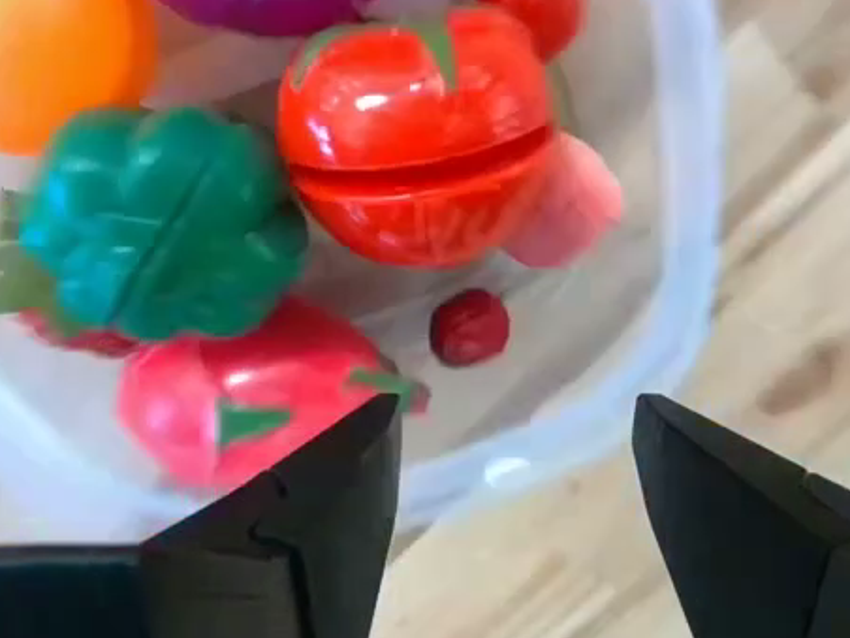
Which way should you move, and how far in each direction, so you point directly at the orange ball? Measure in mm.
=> 88 mm to the left; 63 mm up
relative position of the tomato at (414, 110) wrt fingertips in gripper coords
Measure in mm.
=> 20 mm to the left; 54 mm up; 9 mm forward
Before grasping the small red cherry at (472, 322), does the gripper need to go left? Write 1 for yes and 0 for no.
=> 1
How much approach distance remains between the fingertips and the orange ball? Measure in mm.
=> approximately 12 mm
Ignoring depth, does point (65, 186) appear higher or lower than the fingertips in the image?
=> higher
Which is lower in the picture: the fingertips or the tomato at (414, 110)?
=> the fingertips
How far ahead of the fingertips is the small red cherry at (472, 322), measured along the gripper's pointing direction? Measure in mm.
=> approximately 56 mm
